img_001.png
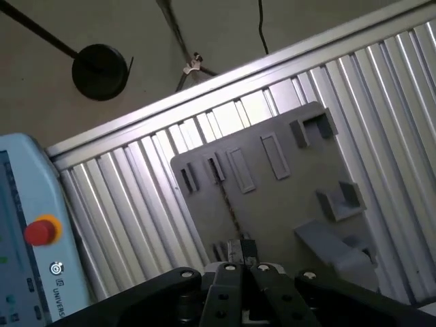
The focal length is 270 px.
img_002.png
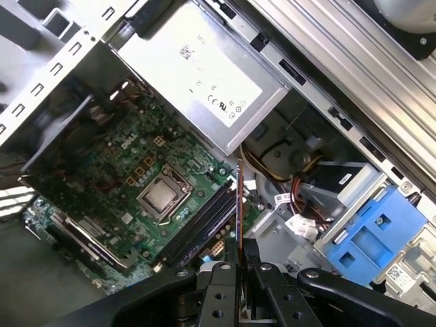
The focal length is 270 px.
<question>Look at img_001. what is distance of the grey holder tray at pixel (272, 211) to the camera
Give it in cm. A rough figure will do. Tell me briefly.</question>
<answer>I'd say 35 cm.</answer>
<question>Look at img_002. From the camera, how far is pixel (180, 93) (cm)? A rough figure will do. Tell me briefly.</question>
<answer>Around 23 cm.</answer>
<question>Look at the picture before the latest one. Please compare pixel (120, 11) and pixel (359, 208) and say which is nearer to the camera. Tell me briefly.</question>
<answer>Pixel (359, 208) is in front.</answer>
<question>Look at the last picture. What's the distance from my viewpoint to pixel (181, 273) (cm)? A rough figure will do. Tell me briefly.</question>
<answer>Maybe 11 cm.</answer>
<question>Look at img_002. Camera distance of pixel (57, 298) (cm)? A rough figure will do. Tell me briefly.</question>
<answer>32 cm or so.</answer>
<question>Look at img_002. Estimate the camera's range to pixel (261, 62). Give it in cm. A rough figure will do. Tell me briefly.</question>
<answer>23 cm from the camera.</answer>
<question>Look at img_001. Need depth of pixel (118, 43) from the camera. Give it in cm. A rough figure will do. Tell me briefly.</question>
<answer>About 116 cm from the camera.</answer>
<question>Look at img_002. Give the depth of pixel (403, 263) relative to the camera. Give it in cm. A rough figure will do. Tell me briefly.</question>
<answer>Depth: 23 cm.</answer>
